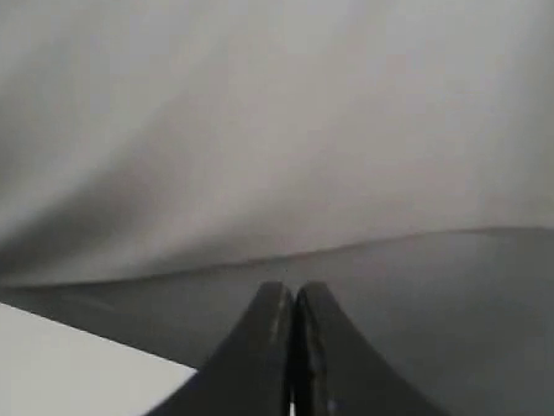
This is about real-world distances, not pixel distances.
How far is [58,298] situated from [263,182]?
416 mm

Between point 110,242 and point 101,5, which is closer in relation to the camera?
point 101,5

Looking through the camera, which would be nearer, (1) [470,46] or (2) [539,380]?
(1) [470,46]

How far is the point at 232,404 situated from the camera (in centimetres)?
7.3

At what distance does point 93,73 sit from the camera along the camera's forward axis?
0.77 m

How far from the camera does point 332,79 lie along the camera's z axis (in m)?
0.72

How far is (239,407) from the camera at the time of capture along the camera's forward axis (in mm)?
71

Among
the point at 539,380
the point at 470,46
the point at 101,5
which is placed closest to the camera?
the point at 470,46

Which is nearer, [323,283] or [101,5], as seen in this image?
[101,5]

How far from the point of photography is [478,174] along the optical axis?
720mm

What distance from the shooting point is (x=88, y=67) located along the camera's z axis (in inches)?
30.30

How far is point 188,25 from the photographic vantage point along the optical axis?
73.7cm

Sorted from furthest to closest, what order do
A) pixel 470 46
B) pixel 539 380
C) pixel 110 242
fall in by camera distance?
pixel 110 242, pixel 539 380, pixel 470 46

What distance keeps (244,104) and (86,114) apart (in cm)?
21.2

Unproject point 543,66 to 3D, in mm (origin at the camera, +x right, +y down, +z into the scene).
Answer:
(288, -153, 652)

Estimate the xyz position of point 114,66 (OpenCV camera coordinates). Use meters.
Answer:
(-0.204, -0.178, 0.763)

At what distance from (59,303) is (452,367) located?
1.996 ft

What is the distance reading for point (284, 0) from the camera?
69.0 cm

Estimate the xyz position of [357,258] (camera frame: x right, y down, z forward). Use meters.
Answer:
(0.108, 0.068, 0.815)

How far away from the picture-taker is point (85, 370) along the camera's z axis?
731mm

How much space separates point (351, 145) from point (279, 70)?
126 millimetres

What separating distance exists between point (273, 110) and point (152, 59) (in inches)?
6.46

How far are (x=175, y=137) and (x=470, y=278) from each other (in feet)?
1.39
